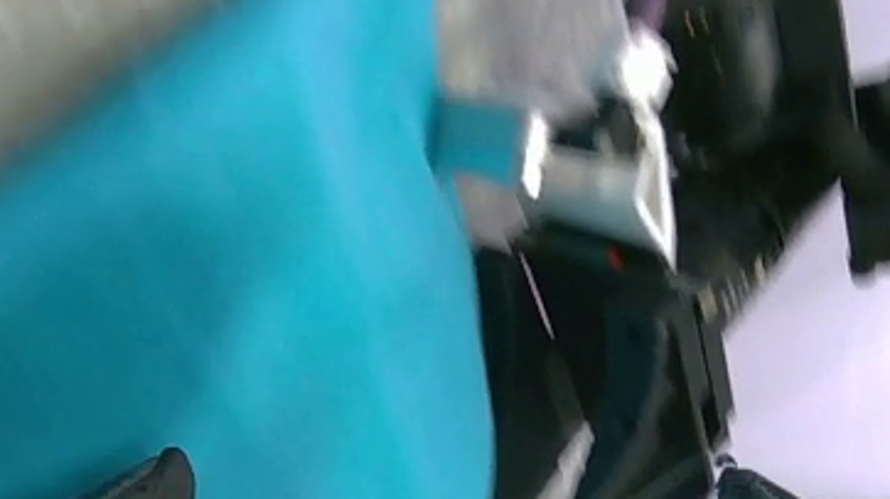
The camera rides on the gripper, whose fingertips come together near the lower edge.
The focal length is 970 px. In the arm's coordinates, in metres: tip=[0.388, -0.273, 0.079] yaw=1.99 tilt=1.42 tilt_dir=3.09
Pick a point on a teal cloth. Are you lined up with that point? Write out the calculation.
Teal cloth: pixel (200, 392)
Going straight down, the gripper lands at: (181, 487)
Offset right in the image ≈ 0.004 m
Offset up in the image ≈ 0.017 m
Image right, in the arm's axes = (cos(yaw), sin(yaw)) = (cos(1.99), sin(1.99)) = (-0.407, 0.913)
Image up, in the arm's axes = (-sin(yaw), cos(yaw)) = (-0.913, -0.407)
Move = offset right × image right + offset up × image up = 0.004 × (-0.407, 0.913) + 0.017 × (-0.913, -0.407) = (-0.017, -0.003) m
Target = tip + move = (0.388, -0.273) + (-0.017, -0.003) = (0.371, -0.276) m
Length of the move = √((-0.017)² + (-0.003)²) = 0.017 m
Lined up (within 0.02 m)? 0.017 < 0.02, so yes
